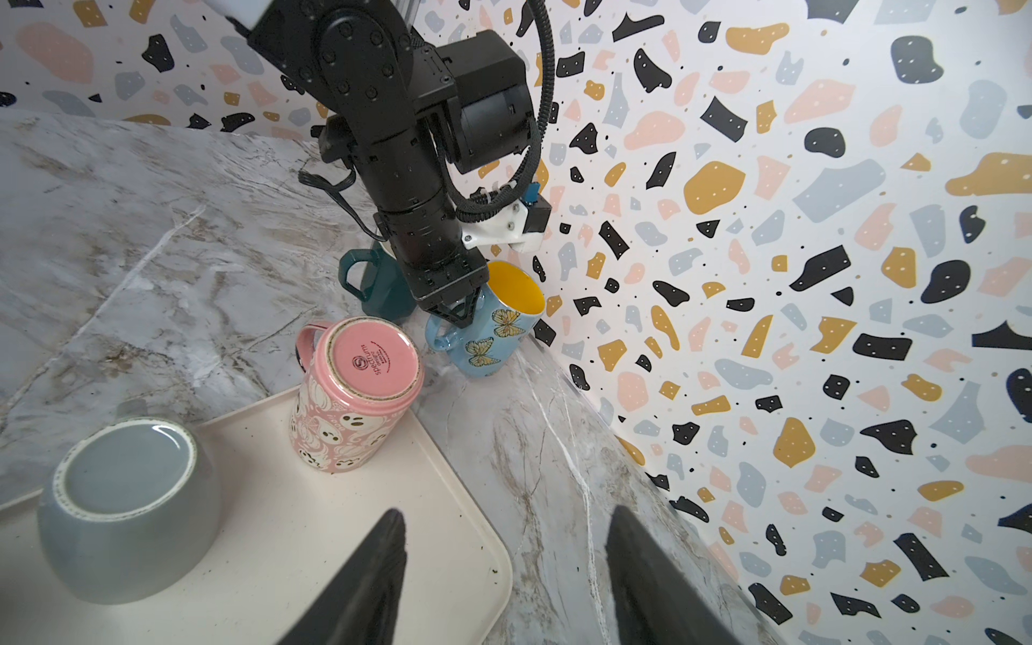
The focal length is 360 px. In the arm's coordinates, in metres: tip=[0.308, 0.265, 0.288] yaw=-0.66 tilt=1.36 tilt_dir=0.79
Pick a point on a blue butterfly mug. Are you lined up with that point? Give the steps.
Blue butterfly mug: pixel (500, 329)
Going straight down, the gripper lands: below the picture
Gap right in the picture ≈ 0.077 m
Gap up in the picture ≈ 0.253 m
Picture right, in the arm's axes = (cos(yaw), sin(yaw)) = (cos(-0.66), sin(-0.66)) = (0.790, -0.613)
Picture up, in the arm's axes = (-sin(yaw), cos(yaw)) = (0.613, 0.790)
Move = gap right · picture right + gap up · picture up = 0.077 · (0.790, -0.613) + 0.253 · (0.613, 0.790) = (0.216, 0.153) m
Goal = tip + move = (0.308, 0.265) + (0.216, 0.153) = (0.524, 0.418) m
Distance to move = √(0.216² + 0.153²) = 0.265 m
Lined up (within 0.02 m)? 0.265 ≥ 0.02, so no
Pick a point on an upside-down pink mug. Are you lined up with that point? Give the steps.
Upside-down pink mug: pixel (358, 391)
Going straight down, the gripper lands: below the picture
Gap right in the picture ≈ -0.038 m
Gap up in the picture ≈ 0.131 m
Picture right, in the arm's axes = (cos(yaw), sin(yaw)) = (cos(-0.66), sin(-0.66)) = (0.790, -0.613)
Picture up, in the arm's axes = (-sin(yaw), cos(yaw)) = (0.613, 0.790)
Move = gap right · picture right + gap up · picture up = -0.038 · (0.790, -0.613) + 0.131 · (0.613, 0.790) = (0.050, 0.127) m
Goal = tip + move = (0.308, 0.265) + (0.050, 0.127) = (0.358, 0.392) m
Distance to move = √(0.050² + 0.127²) = 0.136 m
Lined up (within 0.02 m)? 0.136 ≥ 0.02, so no
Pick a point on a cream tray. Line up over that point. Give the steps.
Cream tray: pixel (335, 531)
Going straight down, the gripper lands: below the picture
Gap right in the picture ≈ -0.012 m
Gap up in the picture ≈ 0.086 m
Picture right, in the arm's axes = (cos(yaw), sin(yaw)) = (cos(-0.66), sin(-0.66)) = (0.790, -0.613)
Picture up, in the arm's axes = (-sin(yaw), cos(yaw)) = (0.613, 0.790)
Move = gap right · picture right + gap up · picture up = -0.012 · (0.790, -0.613) + 0.086 · (0.613, 0.790) = (0.043, 0.075) m
Goal = tip + move = (0.308, 0.265) + (0.043, 0.075) = (0.351, 0.340) m
Distance to move = √(0.043² + 0.075²) = 0.086 m
Lined up to begin with (within 0.02 m)? 0.086 ≥ 0.02, so no
